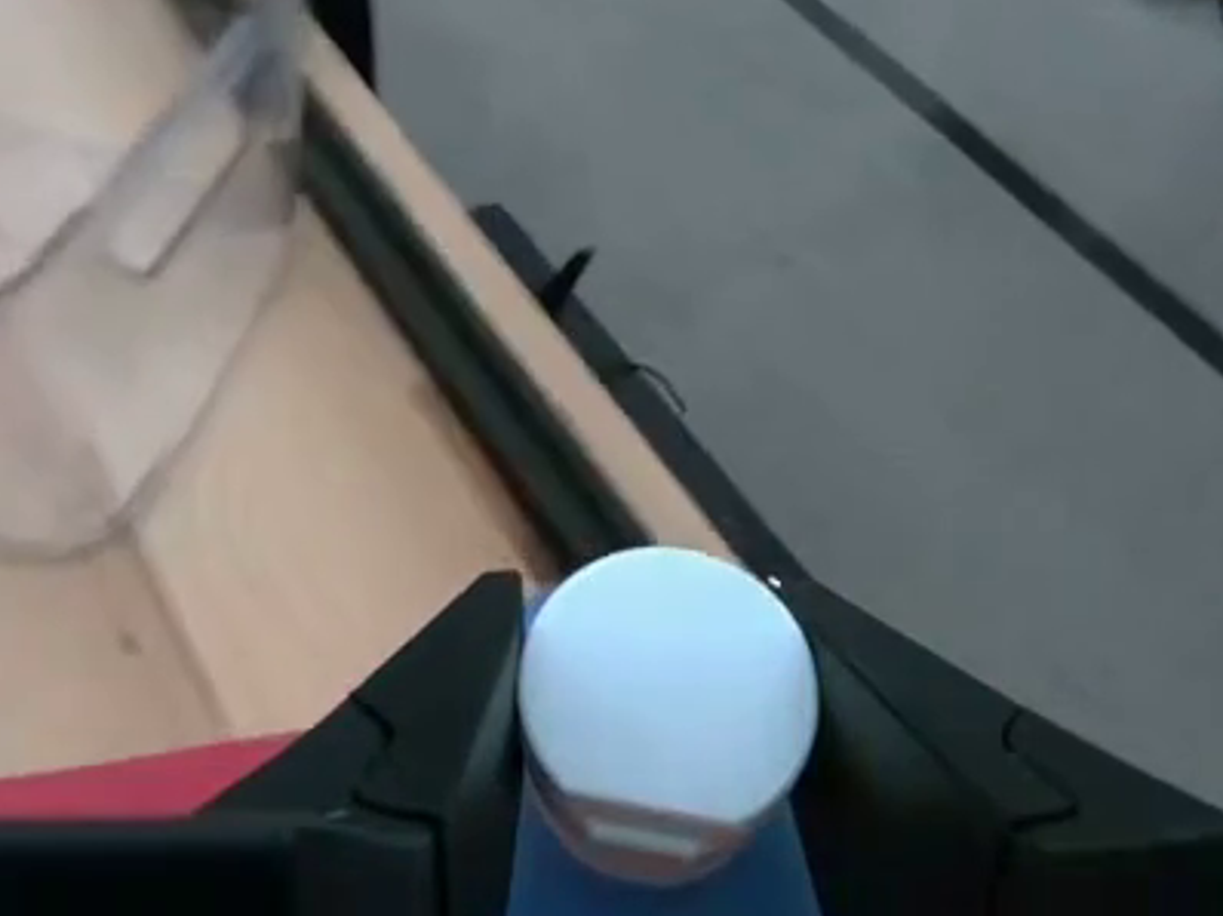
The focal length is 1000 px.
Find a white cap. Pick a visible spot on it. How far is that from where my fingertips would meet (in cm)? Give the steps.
Where the fingertips would meet: at (660, 623), depth ≈ 10.9 cm
White cap: at (665, 671), depth ≈ 8.6 cm
Ahead = object depth - fingertip depth = 8.6 - 10.9 = -2.3 cm
Right of the fingertips ≈ -0.2 cm
Down from the fingertips ≈ 0.0 cm
Straight-line distance = √(ahead² + right² + down²) = √((-2.3)² + (-0.2)² + 0.0²) = 2.3 cm
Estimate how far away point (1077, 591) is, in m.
1.315
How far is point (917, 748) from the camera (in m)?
0.069
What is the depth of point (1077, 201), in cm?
176.2
